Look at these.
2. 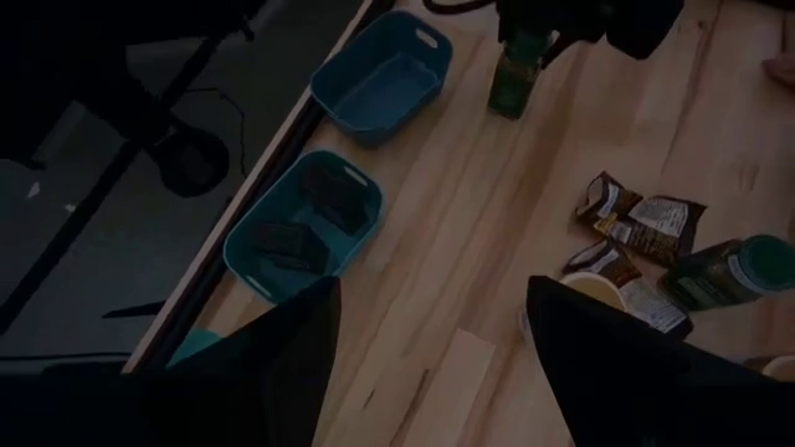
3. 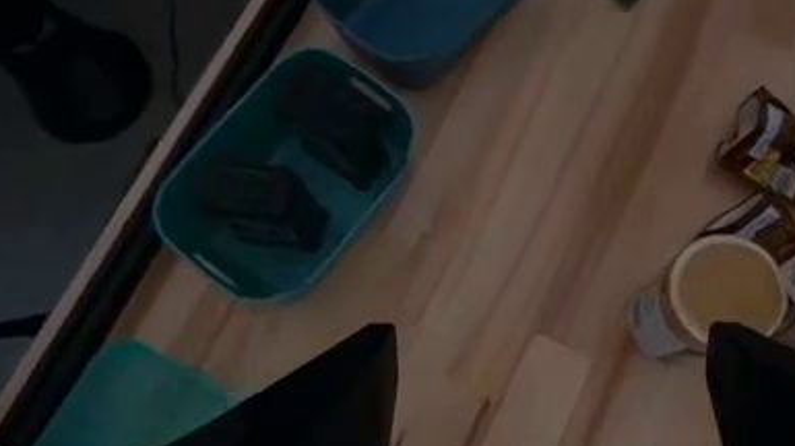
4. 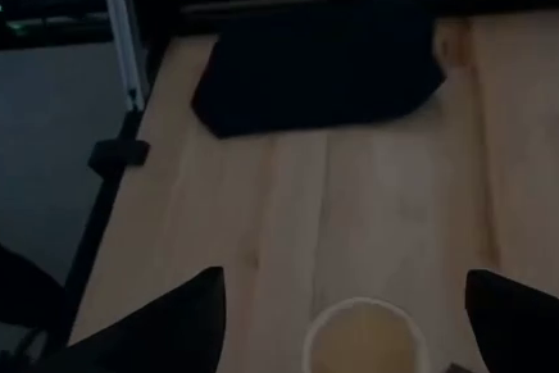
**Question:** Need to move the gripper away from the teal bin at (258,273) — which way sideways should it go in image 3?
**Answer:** Right.

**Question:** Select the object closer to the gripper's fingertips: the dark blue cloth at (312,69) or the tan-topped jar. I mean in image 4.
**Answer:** The tan-topped jar.

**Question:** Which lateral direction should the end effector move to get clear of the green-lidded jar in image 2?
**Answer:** Left.

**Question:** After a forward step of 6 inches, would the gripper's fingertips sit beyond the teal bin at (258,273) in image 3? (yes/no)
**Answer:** No.

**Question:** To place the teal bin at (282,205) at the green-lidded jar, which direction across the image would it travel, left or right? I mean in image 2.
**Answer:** Right.

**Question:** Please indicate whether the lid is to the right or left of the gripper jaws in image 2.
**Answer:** Right.

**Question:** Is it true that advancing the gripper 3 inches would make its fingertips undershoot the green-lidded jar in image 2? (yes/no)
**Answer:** Yes.

